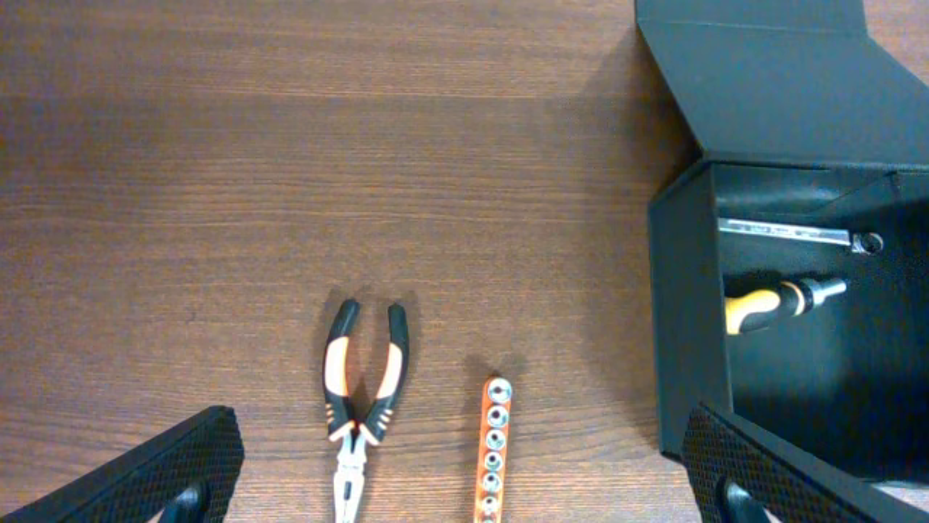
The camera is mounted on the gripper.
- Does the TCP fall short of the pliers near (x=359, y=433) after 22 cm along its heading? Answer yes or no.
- no
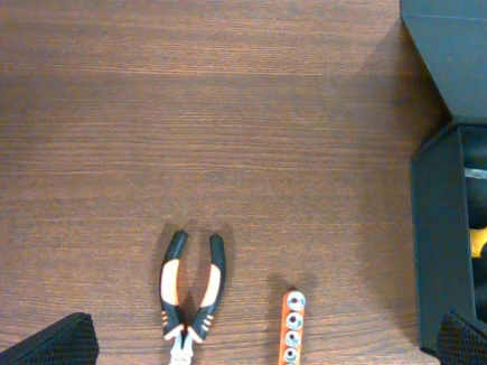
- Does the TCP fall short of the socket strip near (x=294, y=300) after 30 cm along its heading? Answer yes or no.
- no
